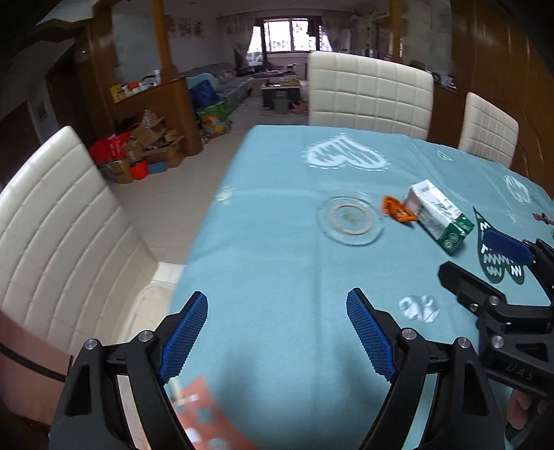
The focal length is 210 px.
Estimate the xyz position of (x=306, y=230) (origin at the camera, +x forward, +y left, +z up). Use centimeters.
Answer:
(25.5, -3.6, 0.6)

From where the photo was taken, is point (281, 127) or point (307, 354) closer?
point (307, 354)

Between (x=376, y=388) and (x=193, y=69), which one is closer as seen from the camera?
(x=376, y=388)

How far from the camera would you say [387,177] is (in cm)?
32.2

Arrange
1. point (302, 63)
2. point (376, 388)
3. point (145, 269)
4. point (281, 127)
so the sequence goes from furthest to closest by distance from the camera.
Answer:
point (302, 63) > point (145, 269) > point (281, 127) > point (376, 388)

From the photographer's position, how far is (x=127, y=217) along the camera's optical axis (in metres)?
0.454

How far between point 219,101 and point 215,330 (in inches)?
108.20

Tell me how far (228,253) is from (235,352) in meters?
0.112

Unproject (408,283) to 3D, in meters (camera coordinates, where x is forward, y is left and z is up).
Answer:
(0.198, -0.144, -0.053)

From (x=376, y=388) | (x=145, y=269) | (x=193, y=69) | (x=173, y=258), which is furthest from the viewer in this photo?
(x=193, y=69)

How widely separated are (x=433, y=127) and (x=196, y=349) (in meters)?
0.861

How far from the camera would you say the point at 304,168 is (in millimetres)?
344

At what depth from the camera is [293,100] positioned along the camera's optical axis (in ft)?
8.823

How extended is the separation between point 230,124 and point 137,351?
2868 millimetres

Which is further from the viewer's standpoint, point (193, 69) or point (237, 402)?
point (193, 69)

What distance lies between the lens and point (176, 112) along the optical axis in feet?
5.463

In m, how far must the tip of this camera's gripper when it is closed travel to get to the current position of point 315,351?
0.082

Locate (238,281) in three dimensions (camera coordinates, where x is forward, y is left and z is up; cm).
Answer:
(21.5, 4.1, -4.8)

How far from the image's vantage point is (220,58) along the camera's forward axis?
12.432 feet

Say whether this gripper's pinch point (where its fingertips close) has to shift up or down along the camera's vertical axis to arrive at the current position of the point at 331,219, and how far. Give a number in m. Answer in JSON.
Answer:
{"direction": "up", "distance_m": 0.055}

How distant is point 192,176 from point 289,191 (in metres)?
1.725

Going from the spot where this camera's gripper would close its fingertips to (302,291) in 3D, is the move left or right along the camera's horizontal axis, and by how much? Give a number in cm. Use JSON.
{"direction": "right", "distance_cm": 2.5}

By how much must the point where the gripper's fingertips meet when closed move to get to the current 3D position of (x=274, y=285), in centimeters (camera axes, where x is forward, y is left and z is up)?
(8.0, 0.2, -1.5)

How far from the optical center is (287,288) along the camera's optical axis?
0.679 feet

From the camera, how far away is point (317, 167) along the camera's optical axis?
0.343 meters

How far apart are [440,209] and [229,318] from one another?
0.285 m

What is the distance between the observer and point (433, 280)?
0.640ft
